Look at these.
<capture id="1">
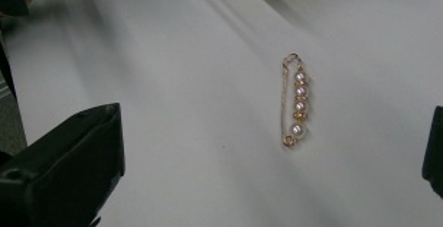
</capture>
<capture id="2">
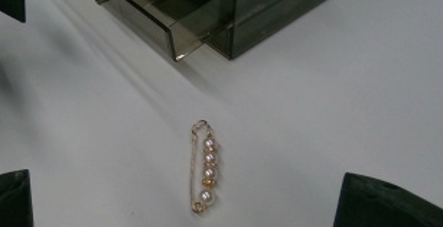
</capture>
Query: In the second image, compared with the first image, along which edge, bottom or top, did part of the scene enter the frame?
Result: top
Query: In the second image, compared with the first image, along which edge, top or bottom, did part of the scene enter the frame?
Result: top
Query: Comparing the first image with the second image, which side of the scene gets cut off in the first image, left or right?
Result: right
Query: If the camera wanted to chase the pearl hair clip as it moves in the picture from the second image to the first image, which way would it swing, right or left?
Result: right
